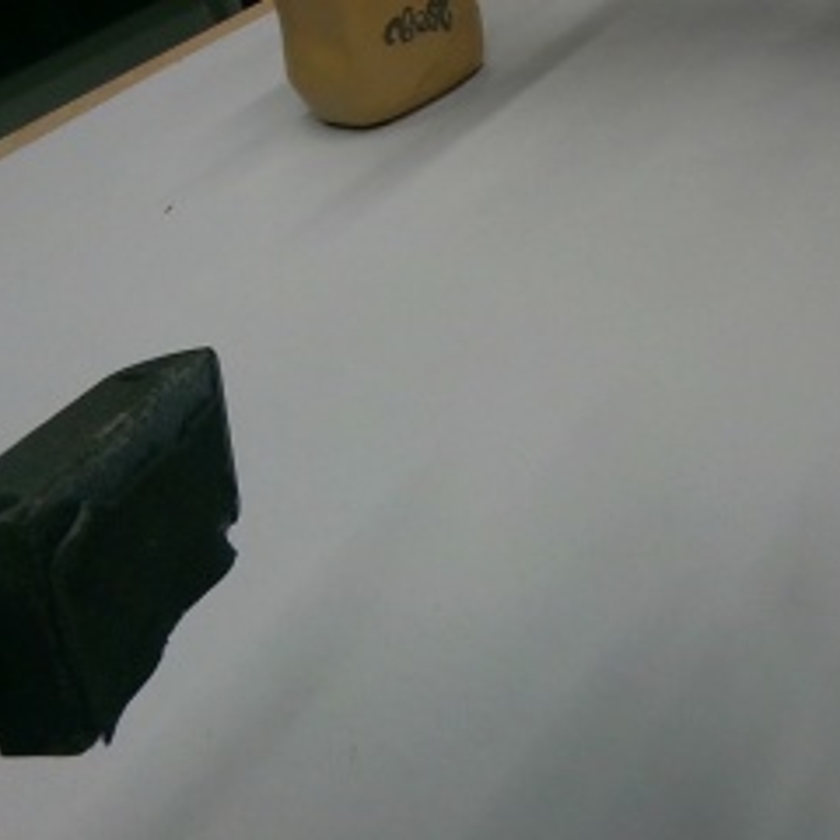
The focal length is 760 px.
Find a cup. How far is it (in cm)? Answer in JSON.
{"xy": [383, 57], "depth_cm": 28.8}
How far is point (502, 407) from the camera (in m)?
0.186
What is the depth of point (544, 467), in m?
0.170
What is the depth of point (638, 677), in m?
0.132
